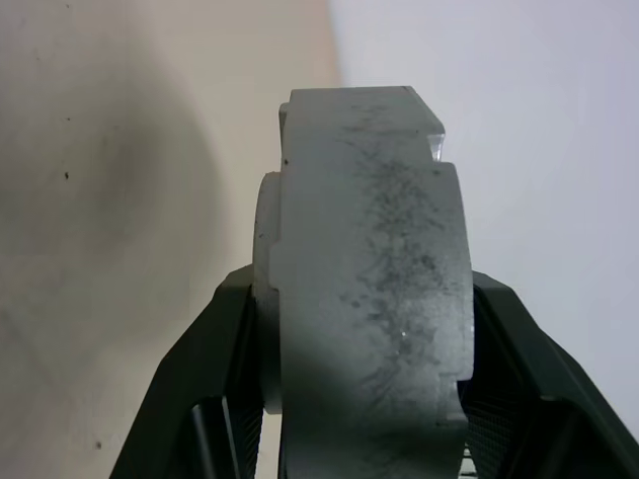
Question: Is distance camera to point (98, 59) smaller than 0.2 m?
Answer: Yep

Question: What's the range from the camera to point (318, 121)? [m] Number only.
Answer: 0.083

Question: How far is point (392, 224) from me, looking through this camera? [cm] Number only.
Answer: 6.7

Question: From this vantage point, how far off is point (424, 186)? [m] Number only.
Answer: 0.070

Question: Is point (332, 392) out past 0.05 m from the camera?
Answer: Yep

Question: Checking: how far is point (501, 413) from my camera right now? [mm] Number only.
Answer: 65

